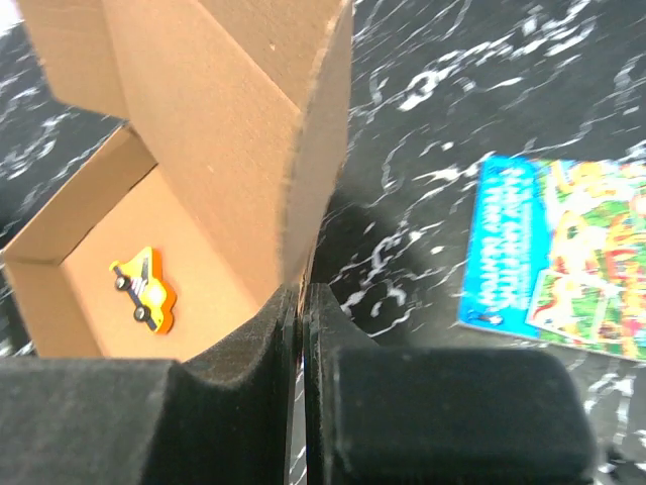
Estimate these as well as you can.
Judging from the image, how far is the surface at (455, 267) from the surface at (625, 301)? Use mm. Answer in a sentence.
The Euclidean distance from the surface at (455, 267) to the surface at (625, 301) measures 108 mm.
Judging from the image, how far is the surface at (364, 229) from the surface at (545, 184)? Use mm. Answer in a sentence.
The Euclidean distance from the surface at (364, 229) to the surface at (545, 184) measures 140 mm.
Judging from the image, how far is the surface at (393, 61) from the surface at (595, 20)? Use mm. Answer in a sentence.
The Euclidean distance from the surface at (393, 61) to the surface at (595, 20) measures 164 mm.
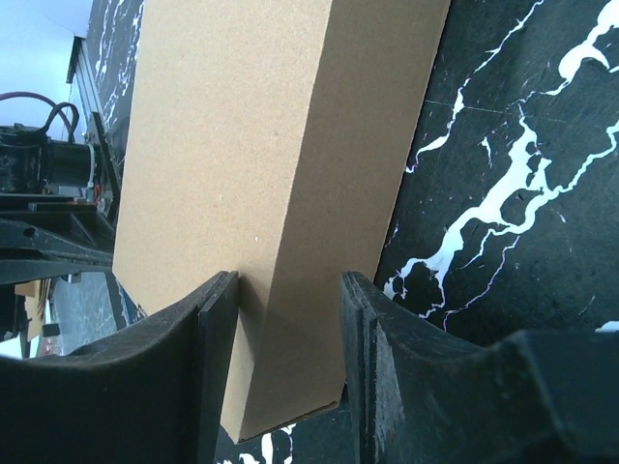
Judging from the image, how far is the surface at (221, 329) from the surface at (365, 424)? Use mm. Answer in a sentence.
The Euclidean distance from the surface at (221, 329) to the surface at (365, 424) measures 51 mm.
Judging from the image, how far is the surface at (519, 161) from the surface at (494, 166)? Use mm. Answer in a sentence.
The Euclidean distance from the surface at (519, 161) to the surface at (494, 166) measures 9 mm.
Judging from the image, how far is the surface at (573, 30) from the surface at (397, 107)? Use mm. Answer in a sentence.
The Euclidean distance from the surface at (573, 30) to the surface at (397, 107) measures 59 mm.
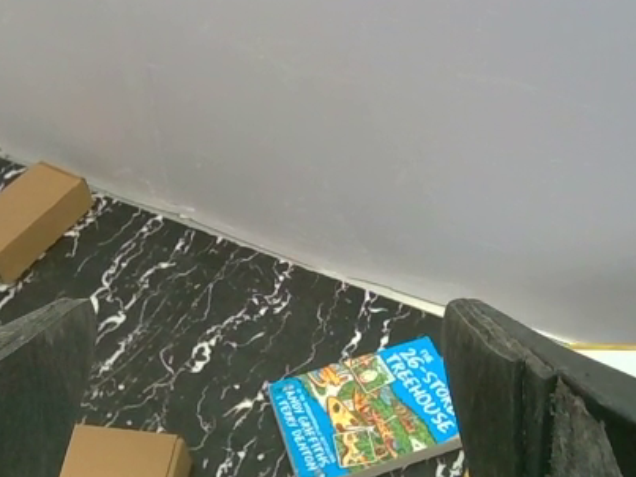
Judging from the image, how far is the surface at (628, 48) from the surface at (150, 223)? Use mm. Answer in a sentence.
The Euclidean distance from the surface at (628, 48) to the surface at (150, 223) measures 651 mm.
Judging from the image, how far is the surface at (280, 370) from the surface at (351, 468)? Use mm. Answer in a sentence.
The Euclidean distance from the surface at (280, 370) to the surface at (351, 468) measures 156 mm.
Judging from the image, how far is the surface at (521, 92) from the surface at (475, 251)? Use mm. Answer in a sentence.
The Euclidean distance from the surface at (521, 92) to the surface at (475, 251) measures 217 mm.
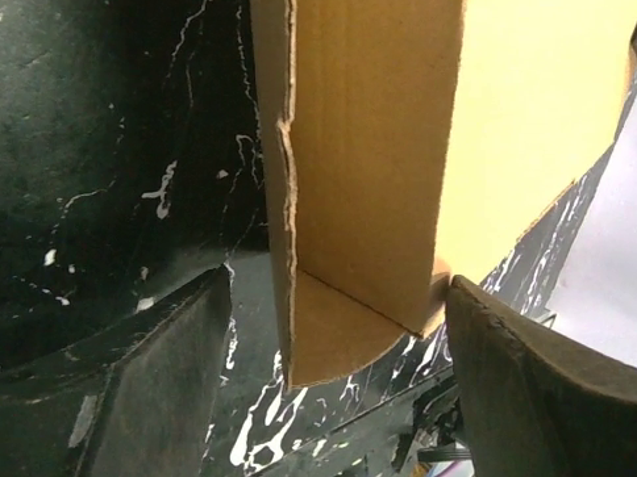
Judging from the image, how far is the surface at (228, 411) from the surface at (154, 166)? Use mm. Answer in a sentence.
The Euclidean distance from the surface at (228, 411) to the surface at (154, 166) measures 110 mm.
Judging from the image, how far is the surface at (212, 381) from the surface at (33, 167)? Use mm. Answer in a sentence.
The Euclidean distance from the surface at (212, 381) to the surface at (33, 167) measures 66 mm.
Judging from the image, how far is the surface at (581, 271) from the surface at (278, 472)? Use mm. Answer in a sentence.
The Euclidean distance from the surface at (581, 271) to the surface at (278, 472) measures 549 mm.
